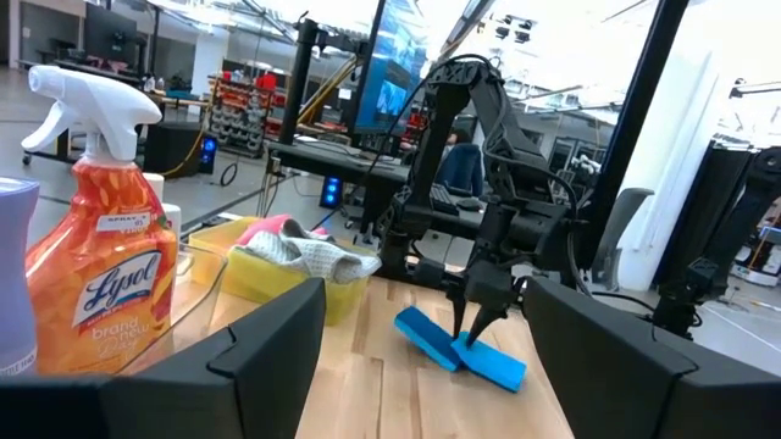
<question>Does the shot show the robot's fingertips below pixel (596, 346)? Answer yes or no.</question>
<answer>No.</answer>
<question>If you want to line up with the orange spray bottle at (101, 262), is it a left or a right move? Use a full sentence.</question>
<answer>In this image, the orange spray bottle at (101, 262) sits on the gripper's left.</answer>
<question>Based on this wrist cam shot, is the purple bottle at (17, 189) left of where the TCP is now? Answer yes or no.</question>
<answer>yes</answer>
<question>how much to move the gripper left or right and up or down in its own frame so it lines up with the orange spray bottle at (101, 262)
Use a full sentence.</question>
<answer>To line the gripper up with the orange spray bottle at (101, 262) in its own frame, it should move 234mm left and 75mm down.</answer>
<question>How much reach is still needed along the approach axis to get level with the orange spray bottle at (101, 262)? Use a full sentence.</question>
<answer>The forward offset of the orange spray bottle at (101, 262) from the gripper's fingertips along the tool axis is 173mm.</answer>
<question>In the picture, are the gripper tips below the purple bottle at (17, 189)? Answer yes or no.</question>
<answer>Yes.</answer>
